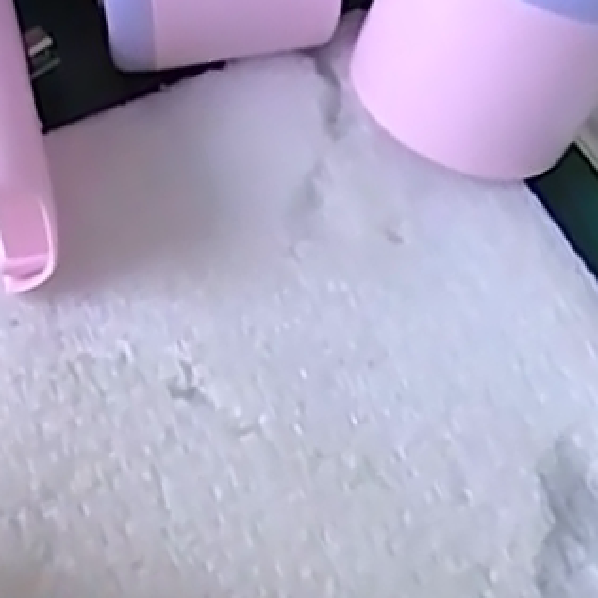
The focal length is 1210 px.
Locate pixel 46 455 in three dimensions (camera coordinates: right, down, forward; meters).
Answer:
(-0.052, 0.032, 0.247)

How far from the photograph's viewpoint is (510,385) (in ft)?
0.851

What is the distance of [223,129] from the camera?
11.43 inches

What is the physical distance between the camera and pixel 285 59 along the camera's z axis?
11.93 inches

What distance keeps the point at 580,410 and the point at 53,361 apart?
0.364ft

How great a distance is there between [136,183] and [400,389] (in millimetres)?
80

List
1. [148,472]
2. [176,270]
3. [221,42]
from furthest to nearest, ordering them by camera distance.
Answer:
[221,42], [176,270], [148,472]

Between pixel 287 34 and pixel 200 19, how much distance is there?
22 mm

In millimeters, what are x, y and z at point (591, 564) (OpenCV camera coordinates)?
(57, 53, 246)

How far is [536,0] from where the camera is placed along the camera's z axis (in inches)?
10.02

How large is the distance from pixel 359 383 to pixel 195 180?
64 mm

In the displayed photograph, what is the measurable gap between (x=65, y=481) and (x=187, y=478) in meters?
0.025

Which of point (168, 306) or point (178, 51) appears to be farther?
point (178, 51)

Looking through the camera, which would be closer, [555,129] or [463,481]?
[463,481]

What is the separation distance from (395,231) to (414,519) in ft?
0.216

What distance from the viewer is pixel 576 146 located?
0.960ft

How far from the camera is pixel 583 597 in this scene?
0.242 metres

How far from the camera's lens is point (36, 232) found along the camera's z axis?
25.0 centimetres

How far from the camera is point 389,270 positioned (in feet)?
0.888

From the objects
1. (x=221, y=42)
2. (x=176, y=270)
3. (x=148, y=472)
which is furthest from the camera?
(x=221, y=42)

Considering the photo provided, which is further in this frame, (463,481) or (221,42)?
(221,42)

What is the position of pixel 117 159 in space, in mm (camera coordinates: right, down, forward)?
(-43, -33, 288)

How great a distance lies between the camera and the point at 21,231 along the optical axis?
24.9 centimetres
